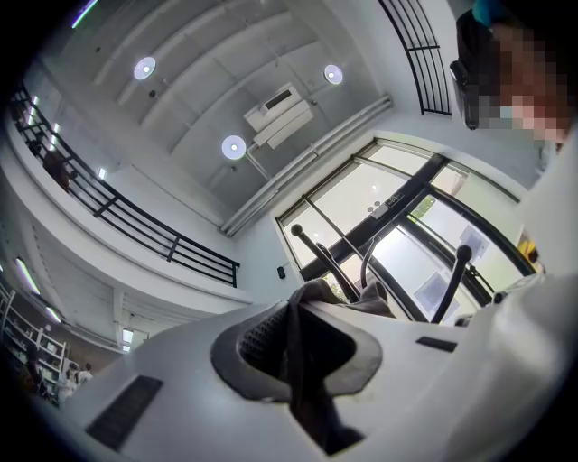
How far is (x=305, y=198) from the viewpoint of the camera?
3.258 metres

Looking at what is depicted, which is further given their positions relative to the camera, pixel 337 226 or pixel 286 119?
pixel 286 119

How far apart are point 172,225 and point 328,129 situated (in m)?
4.806

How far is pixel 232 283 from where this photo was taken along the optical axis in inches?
96.43

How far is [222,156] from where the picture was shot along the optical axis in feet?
10.782

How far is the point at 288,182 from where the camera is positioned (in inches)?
129.00

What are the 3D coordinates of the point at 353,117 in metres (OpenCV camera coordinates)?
(1.683, -3.070, 2.873)

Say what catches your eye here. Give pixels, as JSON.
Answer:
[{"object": "cloth", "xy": [312, 387]}]

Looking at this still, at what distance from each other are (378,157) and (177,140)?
526.2 cm

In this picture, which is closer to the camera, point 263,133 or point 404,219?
point 404,219

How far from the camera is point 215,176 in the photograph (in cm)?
351.5

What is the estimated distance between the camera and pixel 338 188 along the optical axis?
297.3 centimetres

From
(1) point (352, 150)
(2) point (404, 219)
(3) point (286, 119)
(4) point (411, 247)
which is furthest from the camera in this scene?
(1) point (352, 150)

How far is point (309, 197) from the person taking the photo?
3.317 metres

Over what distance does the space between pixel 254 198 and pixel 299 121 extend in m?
2.223

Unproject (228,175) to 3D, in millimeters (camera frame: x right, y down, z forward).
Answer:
(-1840, -1620, 3610)

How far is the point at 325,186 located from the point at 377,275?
241.1 cm

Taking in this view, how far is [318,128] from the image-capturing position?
11.519 ft
